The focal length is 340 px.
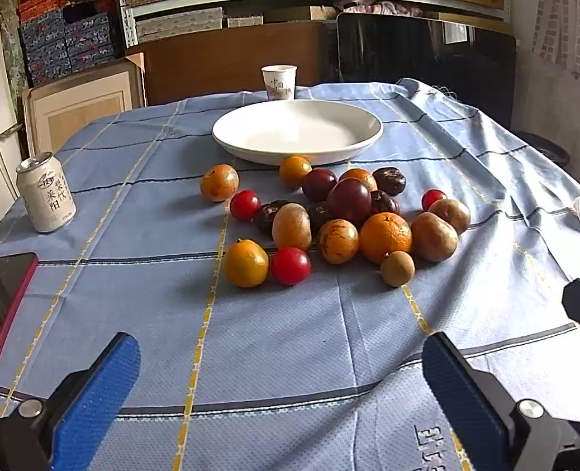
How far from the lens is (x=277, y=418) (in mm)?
177

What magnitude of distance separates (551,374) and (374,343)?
14.0 centimetres

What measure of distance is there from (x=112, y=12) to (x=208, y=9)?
0.478 m

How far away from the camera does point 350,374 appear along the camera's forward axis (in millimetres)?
201

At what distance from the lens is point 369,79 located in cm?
139.0

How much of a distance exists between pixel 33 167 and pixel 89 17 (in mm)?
1446

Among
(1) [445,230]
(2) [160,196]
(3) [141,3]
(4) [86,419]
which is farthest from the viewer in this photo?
(3) [141,3]

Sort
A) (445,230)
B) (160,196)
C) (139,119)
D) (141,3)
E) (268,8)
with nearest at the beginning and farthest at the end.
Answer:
1. (445,230)
2. (160,196)
3. (139,119)
4. (141,3)
5. (268,8)

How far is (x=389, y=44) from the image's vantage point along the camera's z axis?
130.5 centimetres

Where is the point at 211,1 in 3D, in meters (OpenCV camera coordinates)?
(-0.332, -1.020, 1.216)

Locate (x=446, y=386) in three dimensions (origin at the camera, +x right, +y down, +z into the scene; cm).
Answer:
(4.7, 4.5, 8.9)

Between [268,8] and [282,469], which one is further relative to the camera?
[268,8]

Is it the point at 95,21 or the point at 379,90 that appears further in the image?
the point at 95,21

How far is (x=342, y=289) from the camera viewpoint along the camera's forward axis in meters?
0.272

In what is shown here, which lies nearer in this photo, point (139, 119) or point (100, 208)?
point (100, 208)

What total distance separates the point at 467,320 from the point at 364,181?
0.178 metres

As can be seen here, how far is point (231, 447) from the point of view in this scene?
0.530 ft

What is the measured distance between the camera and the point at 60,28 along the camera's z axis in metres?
1.172

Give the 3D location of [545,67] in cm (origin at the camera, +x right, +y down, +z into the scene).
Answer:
(127.0, -83.3, 120.2)

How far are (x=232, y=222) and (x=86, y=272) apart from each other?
6.46 inches

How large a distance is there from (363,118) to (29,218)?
1.785 ft

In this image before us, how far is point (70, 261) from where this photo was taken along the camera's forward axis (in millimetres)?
319

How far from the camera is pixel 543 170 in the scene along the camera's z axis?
431 mm
